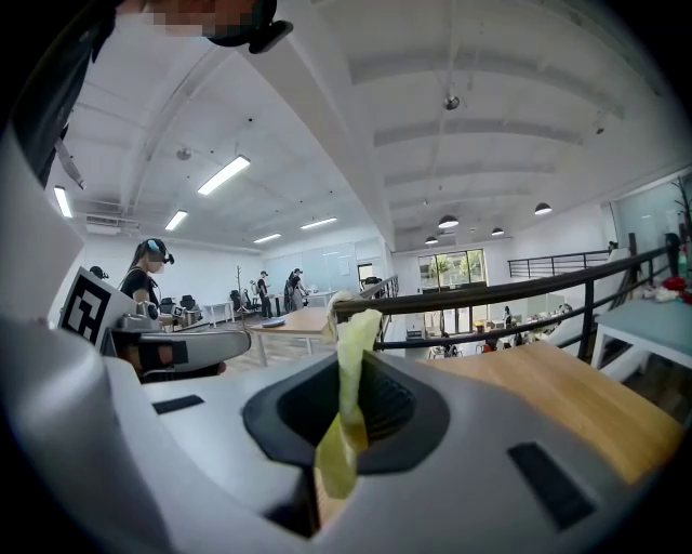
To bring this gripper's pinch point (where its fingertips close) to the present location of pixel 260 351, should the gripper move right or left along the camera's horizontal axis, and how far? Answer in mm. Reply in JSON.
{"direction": "left", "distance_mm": 954}

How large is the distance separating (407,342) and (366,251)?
4.482 meters

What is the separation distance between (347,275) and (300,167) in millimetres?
3186

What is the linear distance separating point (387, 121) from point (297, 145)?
163.0 centimetres

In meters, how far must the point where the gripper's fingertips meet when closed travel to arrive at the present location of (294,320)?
1.624

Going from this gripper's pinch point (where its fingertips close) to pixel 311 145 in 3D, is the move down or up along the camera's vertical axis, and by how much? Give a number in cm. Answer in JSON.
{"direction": "up", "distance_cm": 236.8}

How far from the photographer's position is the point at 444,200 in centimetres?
443.2

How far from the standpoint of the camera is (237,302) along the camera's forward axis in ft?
16.295

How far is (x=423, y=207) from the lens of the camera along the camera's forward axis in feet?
16.048

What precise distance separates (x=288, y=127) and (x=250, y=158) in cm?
100.0

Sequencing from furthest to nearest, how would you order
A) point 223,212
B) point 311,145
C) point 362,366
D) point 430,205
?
point 430,205 → point 223,212 → point 311,145 → point 362,366

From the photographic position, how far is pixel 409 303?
72.7 centimetres

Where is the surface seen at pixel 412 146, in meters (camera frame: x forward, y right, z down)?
(2.649, 1.185, -2.460)

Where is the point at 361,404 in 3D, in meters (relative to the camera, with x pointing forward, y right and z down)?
(0.088, 0.006, 0.086)

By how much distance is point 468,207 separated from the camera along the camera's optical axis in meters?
4.659

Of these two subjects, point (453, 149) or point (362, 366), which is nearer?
point (362, 366)

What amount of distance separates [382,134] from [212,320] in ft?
22.166

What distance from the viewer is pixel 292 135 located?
7.203 ft

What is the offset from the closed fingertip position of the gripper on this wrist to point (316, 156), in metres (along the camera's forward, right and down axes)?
(2.720, -0.714, -2.351)

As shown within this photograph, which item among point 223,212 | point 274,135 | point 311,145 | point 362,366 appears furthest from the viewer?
point 223,212

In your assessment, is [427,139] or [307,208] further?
[307,208]

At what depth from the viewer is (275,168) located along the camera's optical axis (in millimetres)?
2872

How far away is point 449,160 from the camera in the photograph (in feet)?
9.680

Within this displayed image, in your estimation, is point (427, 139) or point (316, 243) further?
point (316, 243)

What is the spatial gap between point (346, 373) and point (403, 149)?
12.424 ft

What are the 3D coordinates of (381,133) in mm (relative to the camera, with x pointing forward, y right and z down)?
(2472, 533, -2554)

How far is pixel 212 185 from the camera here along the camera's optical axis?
1.820m
